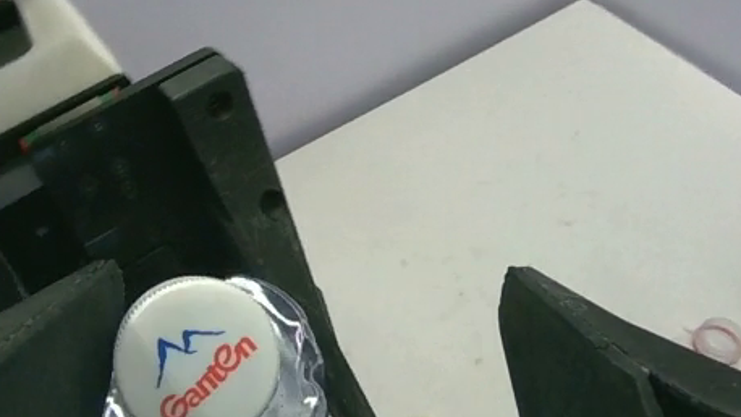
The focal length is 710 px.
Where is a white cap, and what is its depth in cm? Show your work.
Pixel: (198, 353)
Edges: (114, 361), (279, 361)
Size in pixels = 279 − 114 = 165 px
Actual size ≈ 3.2 cm
Depth = focal length × actual size ÷ size in pixels = 710 × 3.2 ÷ 165 = 13.8 cm
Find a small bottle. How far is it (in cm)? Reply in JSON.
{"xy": [215, 404], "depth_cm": 13.7}
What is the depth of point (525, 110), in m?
0.878
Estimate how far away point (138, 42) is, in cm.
71.8
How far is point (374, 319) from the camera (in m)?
0.726
